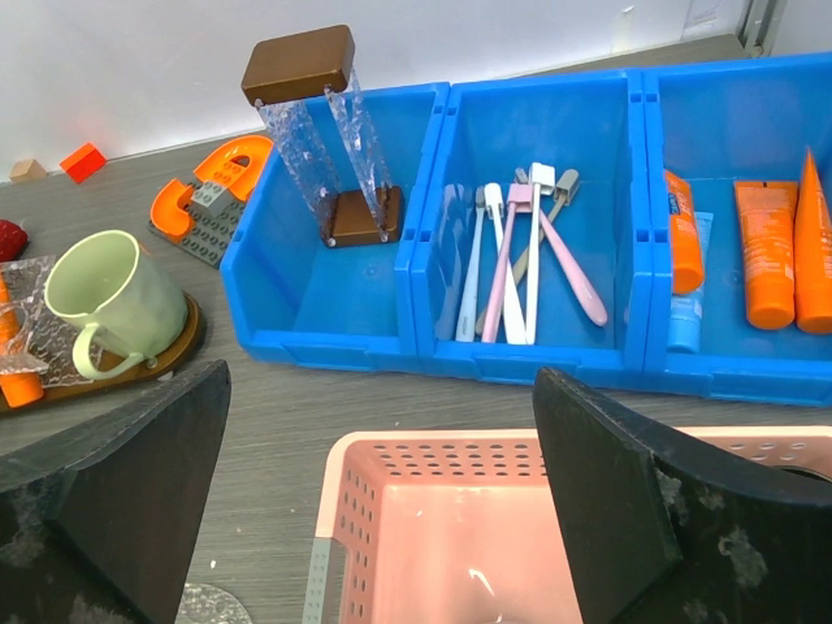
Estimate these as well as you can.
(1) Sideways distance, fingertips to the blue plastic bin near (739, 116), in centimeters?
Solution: right 28.0 cm
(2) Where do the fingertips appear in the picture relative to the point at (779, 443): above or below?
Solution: above
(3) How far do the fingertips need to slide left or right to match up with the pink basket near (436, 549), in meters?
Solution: right 0.036 m
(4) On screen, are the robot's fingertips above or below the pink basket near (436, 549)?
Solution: above
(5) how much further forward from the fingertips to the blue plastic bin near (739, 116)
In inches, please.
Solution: 12.6 in
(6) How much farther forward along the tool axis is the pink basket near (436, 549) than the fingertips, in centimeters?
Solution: 3.8 cm
